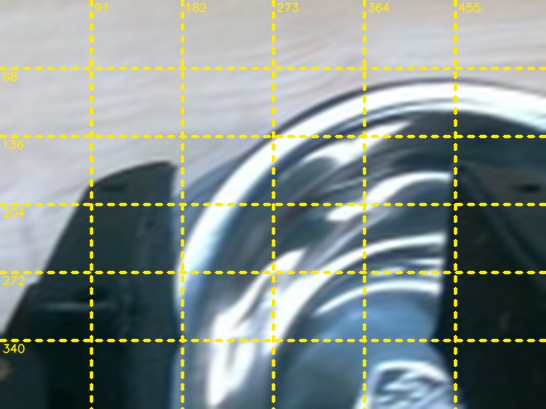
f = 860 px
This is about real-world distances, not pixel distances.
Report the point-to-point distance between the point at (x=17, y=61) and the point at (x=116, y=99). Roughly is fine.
~28 mm

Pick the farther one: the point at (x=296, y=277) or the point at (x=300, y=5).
The point at (x=300, y=5)

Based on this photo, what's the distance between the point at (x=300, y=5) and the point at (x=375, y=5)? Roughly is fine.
~24 mm

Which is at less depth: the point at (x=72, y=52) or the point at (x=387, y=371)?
The point at (x=387, y=371)

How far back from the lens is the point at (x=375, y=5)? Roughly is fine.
~265 mm

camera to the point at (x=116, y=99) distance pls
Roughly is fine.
~231 mm

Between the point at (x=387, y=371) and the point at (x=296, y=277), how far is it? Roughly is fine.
~32 mm

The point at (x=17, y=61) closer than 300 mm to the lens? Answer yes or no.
Yes

